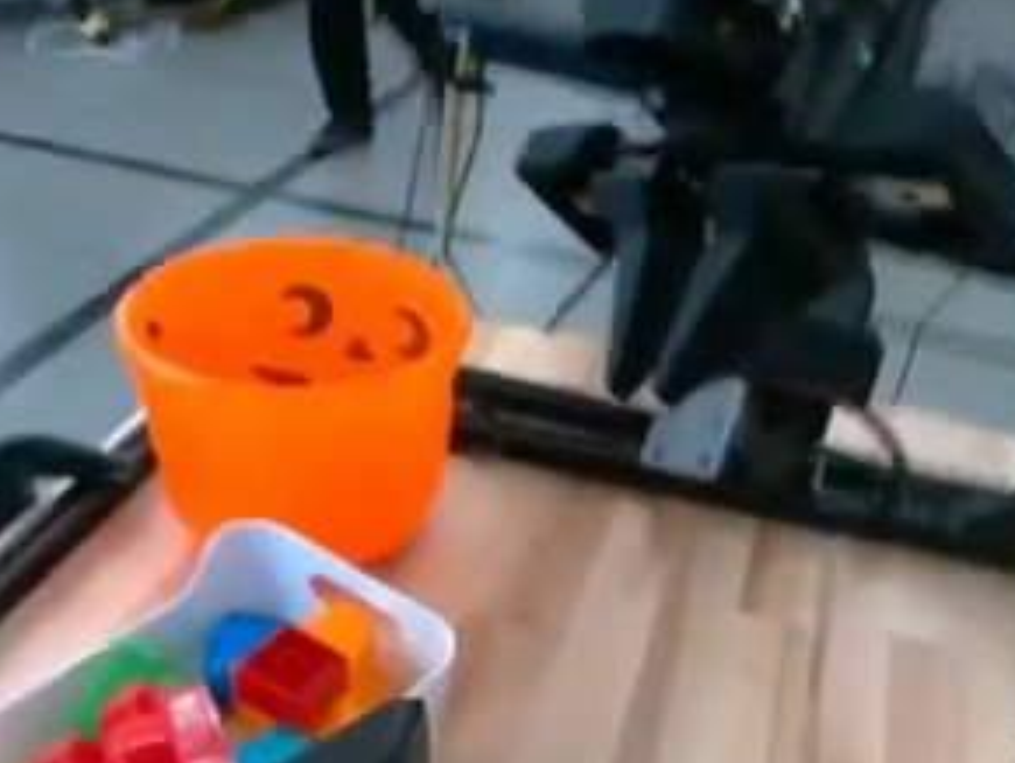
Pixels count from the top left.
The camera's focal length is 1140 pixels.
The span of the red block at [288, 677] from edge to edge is 0.04 metres.
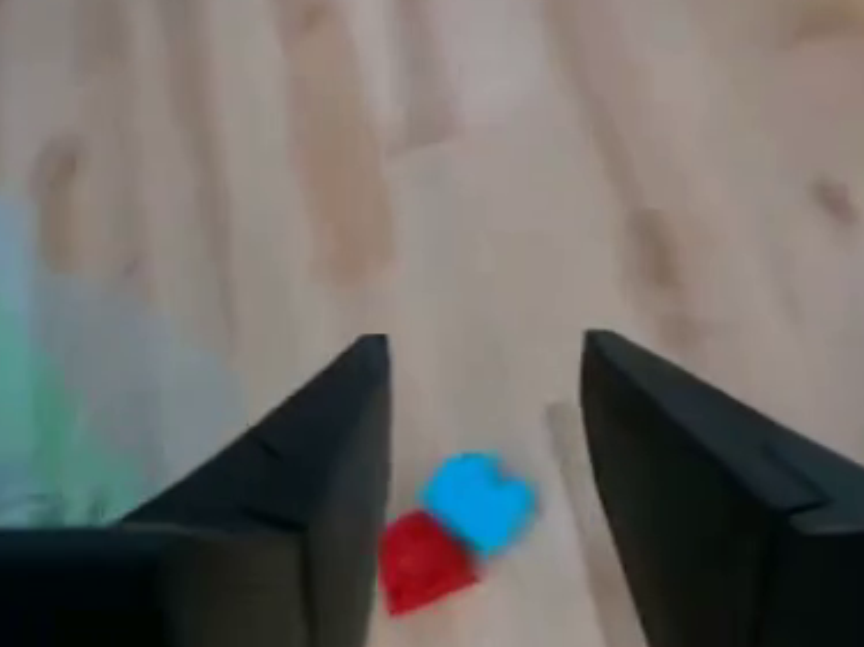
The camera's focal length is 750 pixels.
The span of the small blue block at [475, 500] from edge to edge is 0.03 metres.
